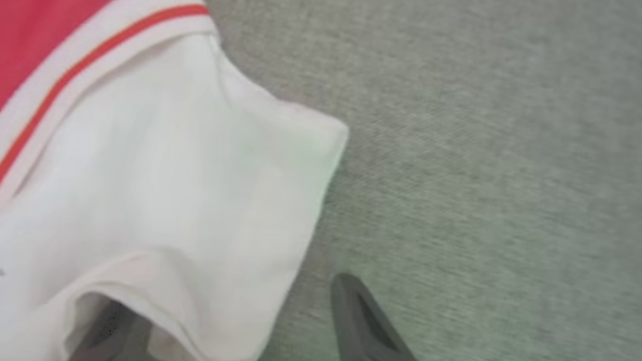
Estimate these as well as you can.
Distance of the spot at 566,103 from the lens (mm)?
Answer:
170 millimeters
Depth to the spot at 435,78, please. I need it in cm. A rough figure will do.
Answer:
16 centimeters
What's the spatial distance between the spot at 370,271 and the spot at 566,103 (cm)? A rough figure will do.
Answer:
9 centimeters
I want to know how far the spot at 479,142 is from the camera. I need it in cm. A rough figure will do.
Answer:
16 centimeters
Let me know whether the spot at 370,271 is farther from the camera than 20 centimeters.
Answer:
No
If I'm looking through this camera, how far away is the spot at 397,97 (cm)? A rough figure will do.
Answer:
16 centimeters
